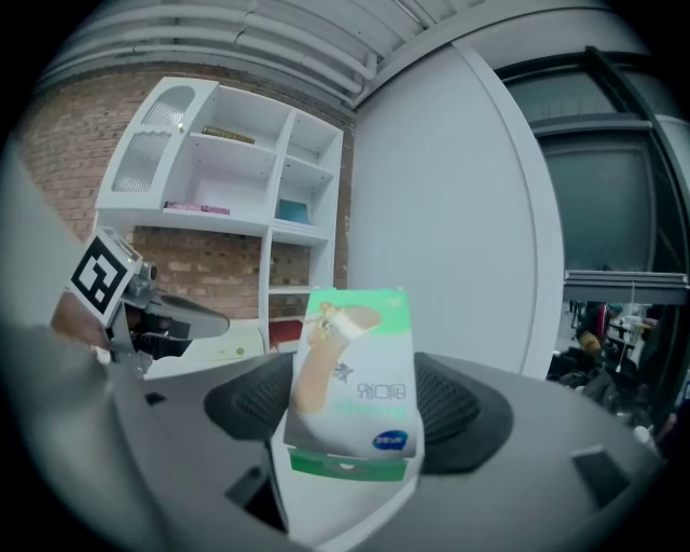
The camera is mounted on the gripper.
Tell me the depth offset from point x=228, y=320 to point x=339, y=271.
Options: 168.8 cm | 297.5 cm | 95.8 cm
95.8 cm
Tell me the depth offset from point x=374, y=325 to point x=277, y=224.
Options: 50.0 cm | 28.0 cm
50.0 cm
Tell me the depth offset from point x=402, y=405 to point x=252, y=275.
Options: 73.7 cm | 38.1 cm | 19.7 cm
73.7 cm
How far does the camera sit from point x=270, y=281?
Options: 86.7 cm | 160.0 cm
86.7 cm
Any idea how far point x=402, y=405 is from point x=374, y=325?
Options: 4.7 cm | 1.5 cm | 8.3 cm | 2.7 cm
4.7 cm
